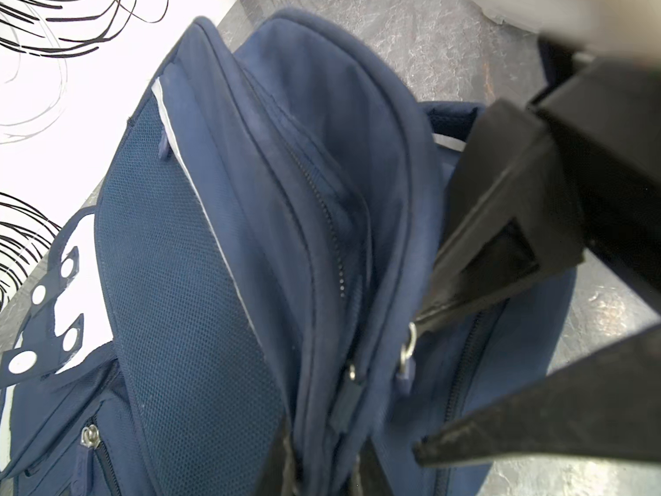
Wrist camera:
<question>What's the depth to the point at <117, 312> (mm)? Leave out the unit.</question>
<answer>181</answer>
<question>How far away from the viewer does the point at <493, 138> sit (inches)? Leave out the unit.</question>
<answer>3.1</answer>
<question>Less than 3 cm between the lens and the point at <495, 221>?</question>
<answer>No.</answer>
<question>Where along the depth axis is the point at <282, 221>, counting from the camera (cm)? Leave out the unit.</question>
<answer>8.4</answer>
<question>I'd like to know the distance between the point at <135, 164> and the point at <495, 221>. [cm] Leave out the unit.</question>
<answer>23.1</answer>
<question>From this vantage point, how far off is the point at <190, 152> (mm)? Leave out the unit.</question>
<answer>147</answer>
